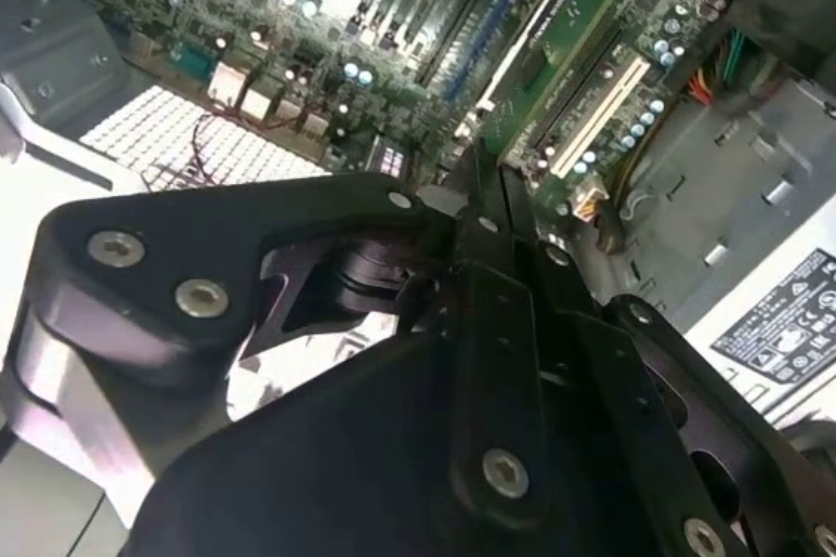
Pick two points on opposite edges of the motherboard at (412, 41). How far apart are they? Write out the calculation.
Physical size ≈ 32.4 cm
Endpoints: (126, 41), (709, 41)
Size in pixels = 709 - 126 = 583 px
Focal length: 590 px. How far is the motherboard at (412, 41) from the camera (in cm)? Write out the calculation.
Depth = focal length × physical size / size in pixels = 590 × 32.4 / 583 = 32.8 cm
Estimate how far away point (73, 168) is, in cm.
24.5
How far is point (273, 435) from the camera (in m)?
0.06
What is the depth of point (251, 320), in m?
0.07
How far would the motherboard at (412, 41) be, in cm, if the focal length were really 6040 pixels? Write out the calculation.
Depth = focal length × physical size / size in pixels = 6040 × 32.4 / 583 = 335.7 cm
